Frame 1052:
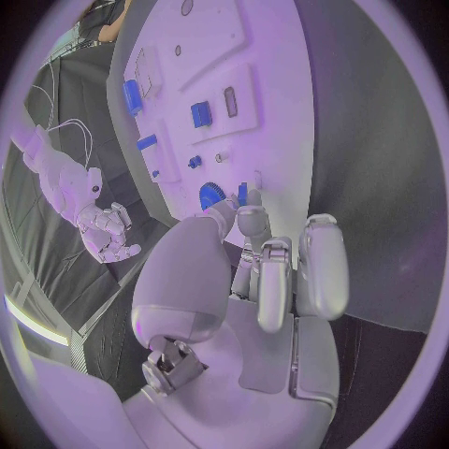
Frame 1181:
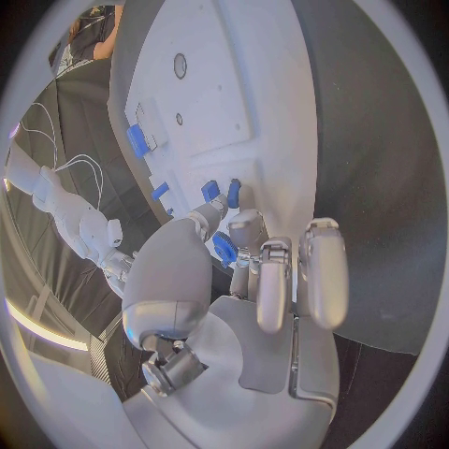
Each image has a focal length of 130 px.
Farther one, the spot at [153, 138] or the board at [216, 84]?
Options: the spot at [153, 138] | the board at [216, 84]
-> the spot at [153, 138]
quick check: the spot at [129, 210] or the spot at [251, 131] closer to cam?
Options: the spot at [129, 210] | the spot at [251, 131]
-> the spot at [251, 131]
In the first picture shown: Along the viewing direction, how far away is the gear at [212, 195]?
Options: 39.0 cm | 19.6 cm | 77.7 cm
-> 19.6 cm
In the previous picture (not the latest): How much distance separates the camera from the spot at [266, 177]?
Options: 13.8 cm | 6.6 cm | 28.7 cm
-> 13.8 cm
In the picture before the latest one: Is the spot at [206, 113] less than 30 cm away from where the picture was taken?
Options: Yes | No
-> Yes
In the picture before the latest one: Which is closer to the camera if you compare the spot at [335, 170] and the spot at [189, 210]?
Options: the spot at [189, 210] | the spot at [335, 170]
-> the spot at [335, 170]
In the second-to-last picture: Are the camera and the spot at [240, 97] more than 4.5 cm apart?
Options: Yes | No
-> Yes
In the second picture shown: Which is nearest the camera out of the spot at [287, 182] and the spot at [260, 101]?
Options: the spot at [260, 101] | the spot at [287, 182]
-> the spot at [260, 101]
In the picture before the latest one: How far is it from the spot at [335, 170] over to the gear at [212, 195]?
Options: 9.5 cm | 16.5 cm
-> 16.5 cm
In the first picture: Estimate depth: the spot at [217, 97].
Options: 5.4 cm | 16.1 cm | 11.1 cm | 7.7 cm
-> 11.1 cm
